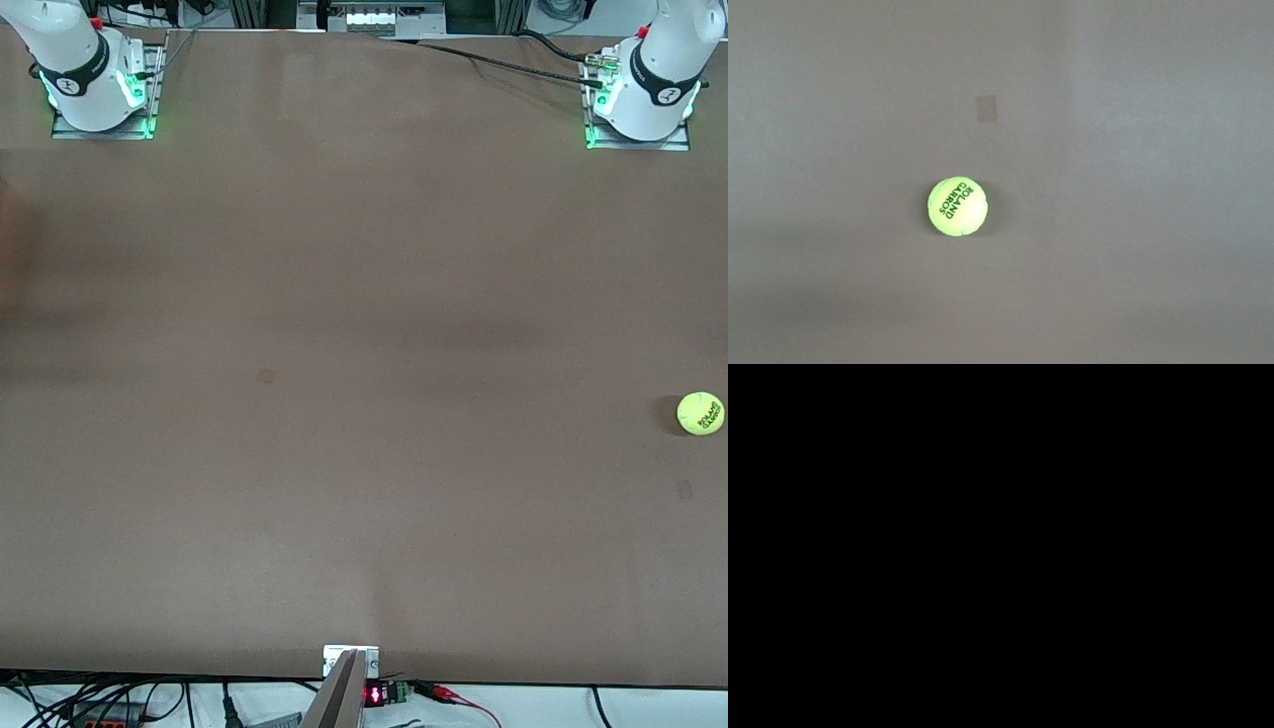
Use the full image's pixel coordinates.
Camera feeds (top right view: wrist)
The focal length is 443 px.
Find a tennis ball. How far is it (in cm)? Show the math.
Position in the image: (958, 208)
Edge pixels: (926, 207), (988, 207)
Apparent size = 988 - 926 = 62 px
Physical size ≈ 6.9 cm
Distance from the camera = focal length * physical size / apparent size = 443 * 6.9 / 62 = 49.3 cm
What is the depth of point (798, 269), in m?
0.557
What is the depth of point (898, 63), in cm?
51.9
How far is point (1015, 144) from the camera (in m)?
0.533
